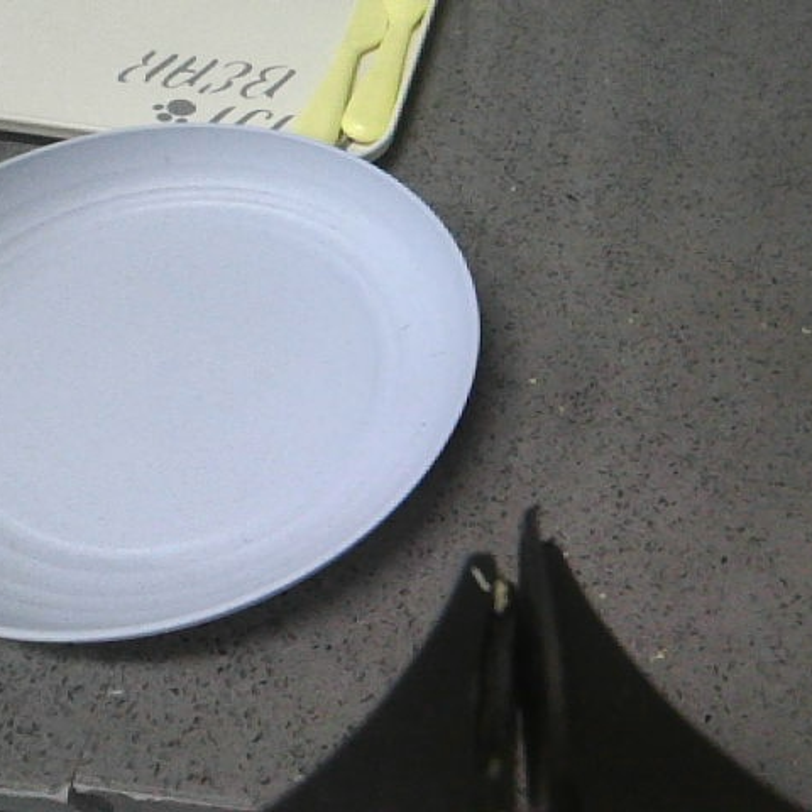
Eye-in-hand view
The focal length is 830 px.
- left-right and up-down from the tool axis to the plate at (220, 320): Left: 11.4cm, down: 2.0cm
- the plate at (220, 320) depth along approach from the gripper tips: 21.8cm
